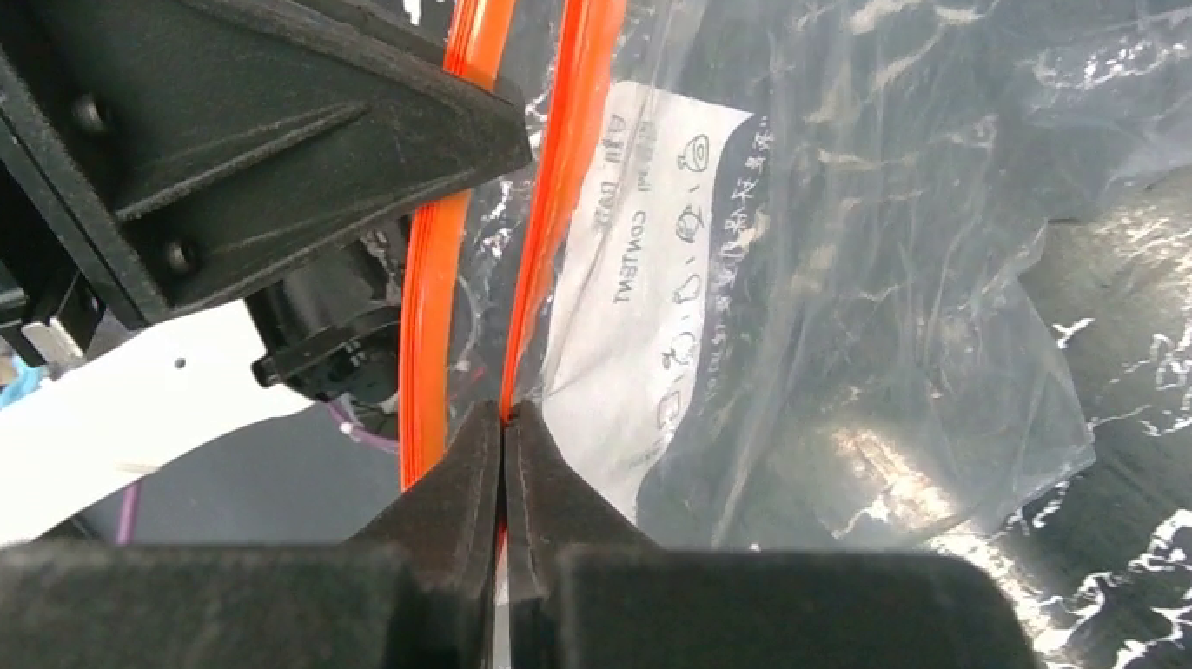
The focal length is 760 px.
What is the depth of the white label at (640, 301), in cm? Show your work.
Actual span ≈ 8.2 cm
Endpoints: (556, 284), (704, 314)
Apparent span = sqrt((704 - 556)^2 + (314 - 284)^2) = 151 px
Depth = focal length * actual span / apparent span = 760 * 8.2 / 151 = 41.3 cm
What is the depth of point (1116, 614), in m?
0.295
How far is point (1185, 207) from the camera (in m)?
0.282
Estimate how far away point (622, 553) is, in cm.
3.4
